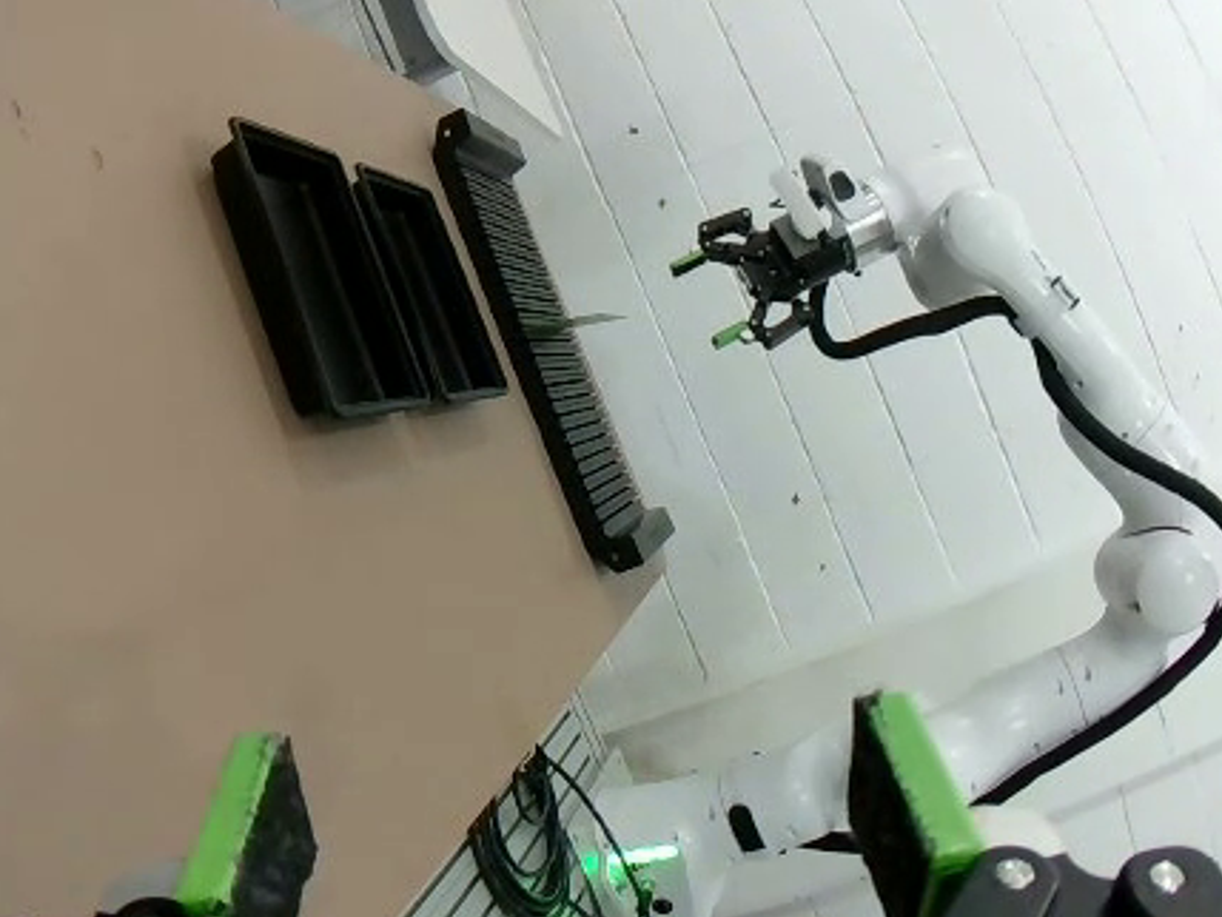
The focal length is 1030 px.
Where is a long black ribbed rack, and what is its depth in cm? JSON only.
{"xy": [479, 160], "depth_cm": 103.5}
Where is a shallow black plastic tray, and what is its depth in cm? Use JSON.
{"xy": [346, 303], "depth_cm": 66.6}
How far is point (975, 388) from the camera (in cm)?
200.2
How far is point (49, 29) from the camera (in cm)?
45.2
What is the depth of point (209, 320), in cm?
51.8
